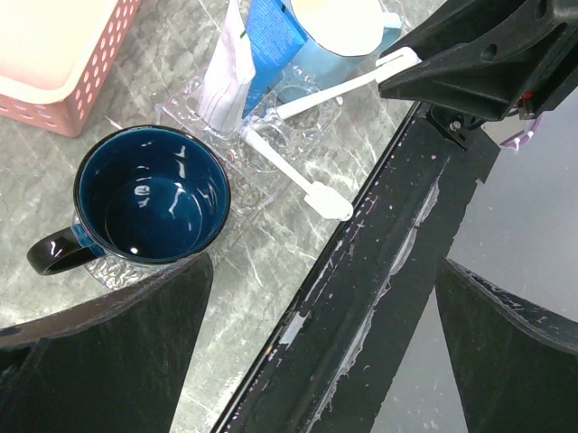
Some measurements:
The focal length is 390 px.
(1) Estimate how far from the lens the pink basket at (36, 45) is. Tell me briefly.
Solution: Roughly 0.30 meters.
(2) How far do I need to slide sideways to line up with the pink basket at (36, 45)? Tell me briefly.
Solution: 0.23 meters to the left, roughly.
